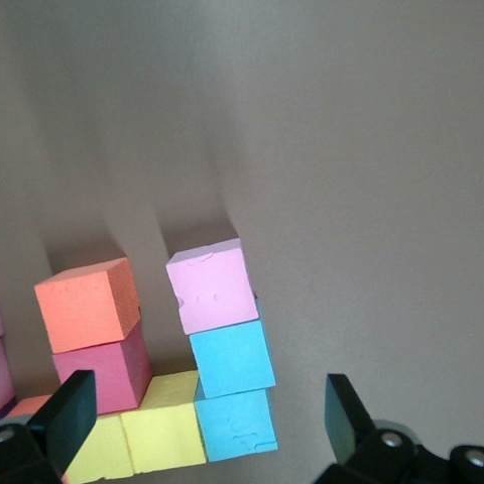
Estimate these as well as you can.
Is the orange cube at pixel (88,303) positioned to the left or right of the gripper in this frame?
Compared with the jaws, the orange cube at pixel (88,303) is off to the left.

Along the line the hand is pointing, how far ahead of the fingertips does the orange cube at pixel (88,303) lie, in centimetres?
The along-axis distance from the fingertips to the orange cube at pixel (88,303) works out to 15.0 cm.

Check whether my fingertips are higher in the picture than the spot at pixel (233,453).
Yes.

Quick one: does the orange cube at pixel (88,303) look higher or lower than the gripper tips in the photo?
In the photo, the orange cube at pixel (88,303) appears higher than the gripper tips.

